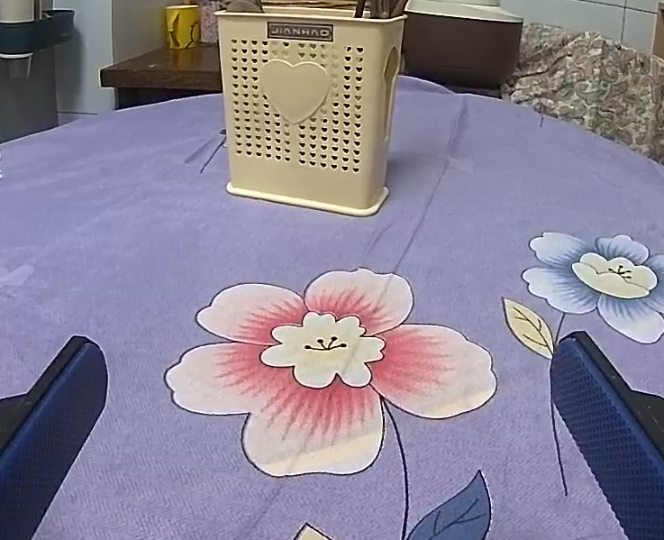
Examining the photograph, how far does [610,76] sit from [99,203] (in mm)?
862

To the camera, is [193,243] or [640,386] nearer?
[640,386]

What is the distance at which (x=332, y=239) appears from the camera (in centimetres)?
40.4

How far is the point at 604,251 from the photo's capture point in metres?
0.393

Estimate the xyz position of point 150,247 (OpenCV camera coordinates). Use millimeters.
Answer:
(-130, -14, 383)

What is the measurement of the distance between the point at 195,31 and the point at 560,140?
0.971 metres

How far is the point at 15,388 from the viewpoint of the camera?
248 mm

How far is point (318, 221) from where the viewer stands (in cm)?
43.0

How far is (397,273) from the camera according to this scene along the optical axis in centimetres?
36.6

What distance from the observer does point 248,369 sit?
282 mm

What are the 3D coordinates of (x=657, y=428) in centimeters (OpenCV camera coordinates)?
(5.3, 2.9, 7.9)

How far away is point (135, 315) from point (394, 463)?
173 millimetres

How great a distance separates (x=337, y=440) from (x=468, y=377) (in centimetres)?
7.9

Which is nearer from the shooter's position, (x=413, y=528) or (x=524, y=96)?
(x=413, y=528)

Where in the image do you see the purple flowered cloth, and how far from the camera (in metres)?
(329, 321), 0.321 metres

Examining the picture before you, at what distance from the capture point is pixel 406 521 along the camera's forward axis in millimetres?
203

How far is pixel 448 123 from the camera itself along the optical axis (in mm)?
660

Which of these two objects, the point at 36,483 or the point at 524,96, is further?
the point at 524,96
